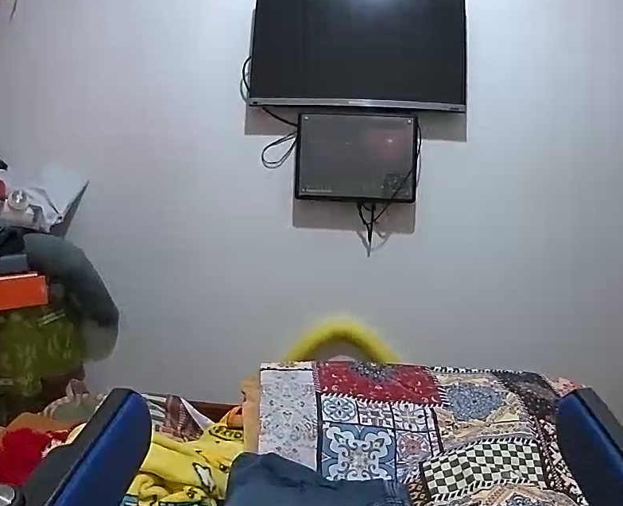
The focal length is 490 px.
Operator: Judging by depth only, is point (203, 316) nearer to the viewer than point (416, 31)?
Robot: No
Operator: What is the distance between point (351, 330) and point (520, 303), measured point to point in metres? Tell me briefly.
Robot: I'd say 0.60 metres.
Operator: What is the distance between the camera and point (75, 330) in metres? Tell me briefly.
Robot: 1.58 metres from the camera.
Operator: Say the depth of point (195, 55). Report lengths in metres. Tell me briefly.
Robot: 1.56 metres, roughly.
